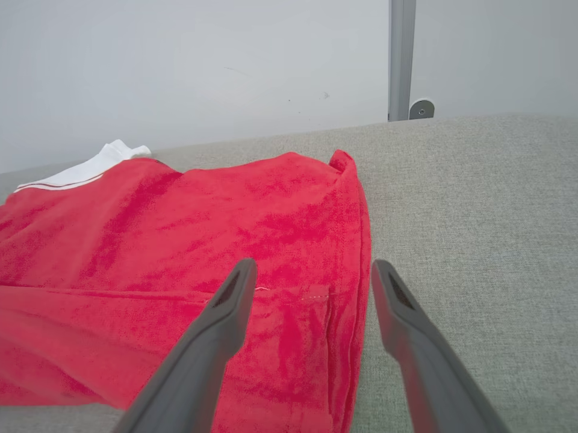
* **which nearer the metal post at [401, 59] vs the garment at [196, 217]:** garment
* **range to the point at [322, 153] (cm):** 30.7
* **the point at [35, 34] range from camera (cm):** 48.8
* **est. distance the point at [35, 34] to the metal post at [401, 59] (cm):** 60.0
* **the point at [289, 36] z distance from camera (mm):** 443
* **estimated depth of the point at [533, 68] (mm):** 490
